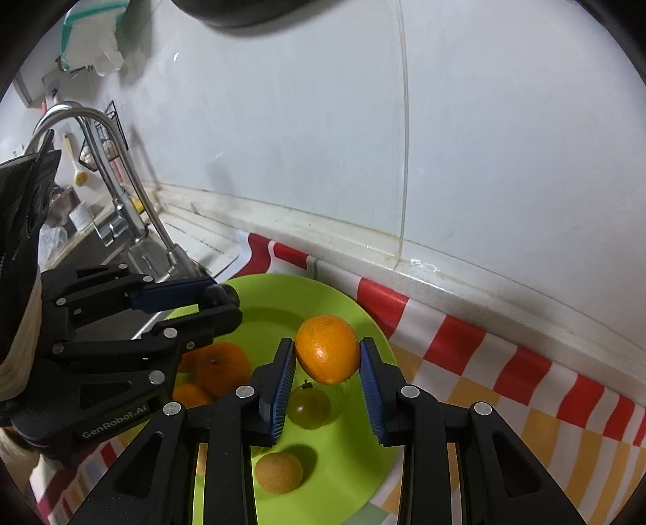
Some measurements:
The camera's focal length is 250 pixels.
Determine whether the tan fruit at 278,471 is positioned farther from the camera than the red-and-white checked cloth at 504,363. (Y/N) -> N
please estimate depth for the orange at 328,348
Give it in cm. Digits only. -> 10.8
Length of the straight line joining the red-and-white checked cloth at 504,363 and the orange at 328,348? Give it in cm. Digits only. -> 13.9
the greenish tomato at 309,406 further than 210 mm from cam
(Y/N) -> N
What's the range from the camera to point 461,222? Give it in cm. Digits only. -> 13.6
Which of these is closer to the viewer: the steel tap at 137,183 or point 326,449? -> point 326,449
